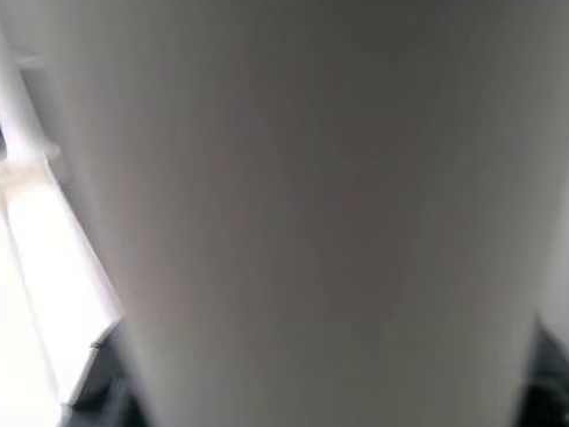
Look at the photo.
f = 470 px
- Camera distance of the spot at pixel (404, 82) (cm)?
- Around 4.3 centimetres.
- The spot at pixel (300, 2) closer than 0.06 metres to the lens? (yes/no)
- Yes.
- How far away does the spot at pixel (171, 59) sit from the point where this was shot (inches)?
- Around 1.8 inches.
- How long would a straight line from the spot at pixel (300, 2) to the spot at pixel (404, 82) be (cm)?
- Around 1.2 centimetres.
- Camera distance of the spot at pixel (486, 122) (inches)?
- Around 1.8 inches.
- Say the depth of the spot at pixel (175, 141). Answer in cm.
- Around 4.9 centimetres.
